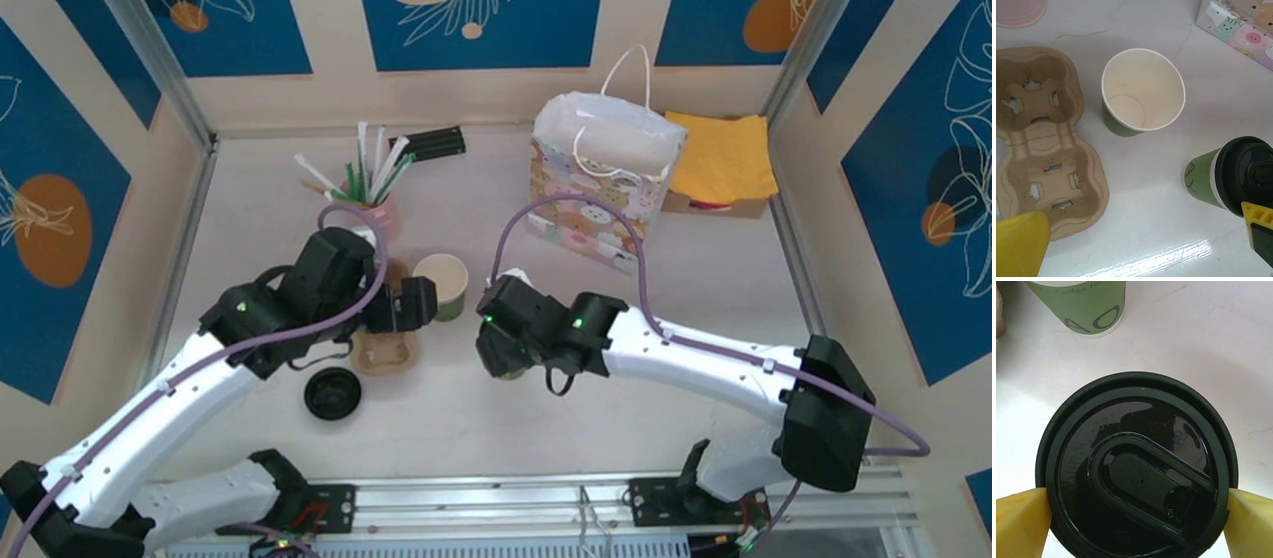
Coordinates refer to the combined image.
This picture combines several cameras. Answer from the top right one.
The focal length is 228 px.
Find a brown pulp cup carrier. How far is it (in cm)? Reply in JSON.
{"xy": [1037, 145], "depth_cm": 24.0}
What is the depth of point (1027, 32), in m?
0.30
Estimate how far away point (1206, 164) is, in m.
0.27
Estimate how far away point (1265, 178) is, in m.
0.24
